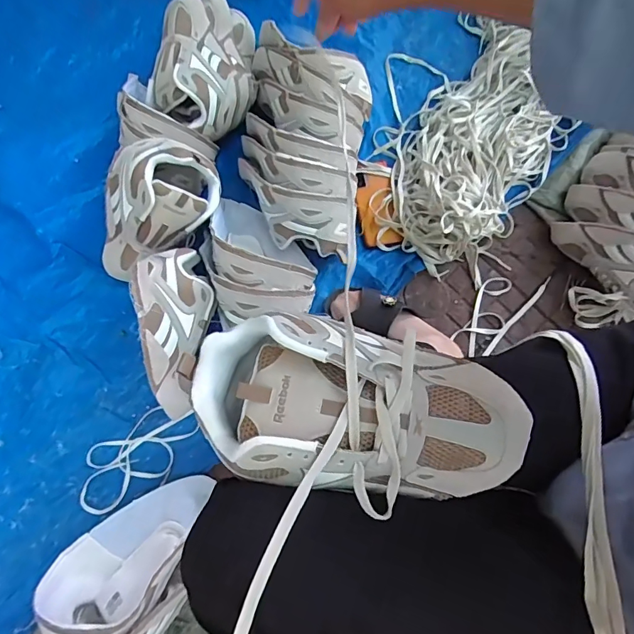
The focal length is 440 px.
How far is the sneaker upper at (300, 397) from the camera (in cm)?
32.9
